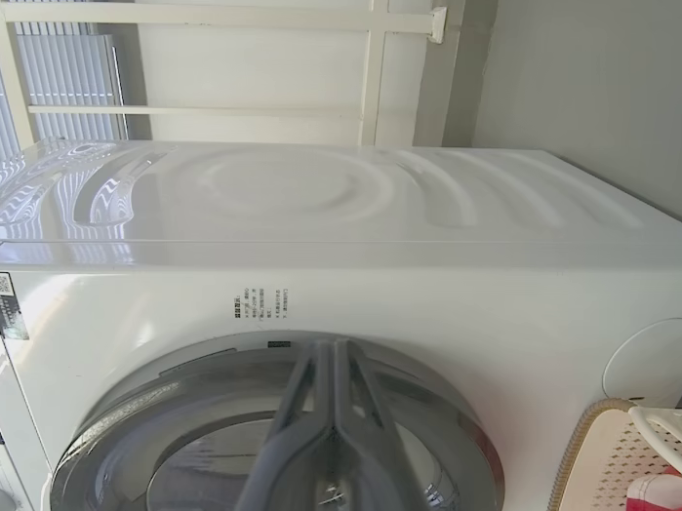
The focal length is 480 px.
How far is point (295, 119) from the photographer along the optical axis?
1097 mm

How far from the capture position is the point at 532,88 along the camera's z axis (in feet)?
2.723

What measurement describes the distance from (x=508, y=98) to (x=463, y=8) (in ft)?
0.650

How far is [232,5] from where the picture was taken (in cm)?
99.1

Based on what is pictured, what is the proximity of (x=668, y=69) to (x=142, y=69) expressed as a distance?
94.5 centimetres

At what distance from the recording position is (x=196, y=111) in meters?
1.065

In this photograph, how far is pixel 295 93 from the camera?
1080mm

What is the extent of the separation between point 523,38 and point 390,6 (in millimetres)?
302

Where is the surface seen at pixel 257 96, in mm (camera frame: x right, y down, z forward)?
(-190, -356, 1076)

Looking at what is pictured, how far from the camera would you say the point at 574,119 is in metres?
0.720

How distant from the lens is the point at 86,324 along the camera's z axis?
0.357 meters

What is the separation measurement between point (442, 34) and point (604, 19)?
400mm

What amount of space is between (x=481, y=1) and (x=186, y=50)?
602 mm

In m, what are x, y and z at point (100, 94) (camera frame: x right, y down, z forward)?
(-0.530, -0.356, 1.035)

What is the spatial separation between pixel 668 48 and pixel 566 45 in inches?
8.46

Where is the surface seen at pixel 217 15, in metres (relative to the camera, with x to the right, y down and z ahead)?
(-0.254, -0.490, 0.977)

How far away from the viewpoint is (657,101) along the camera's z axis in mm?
573

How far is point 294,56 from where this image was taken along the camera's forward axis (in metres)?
1.049
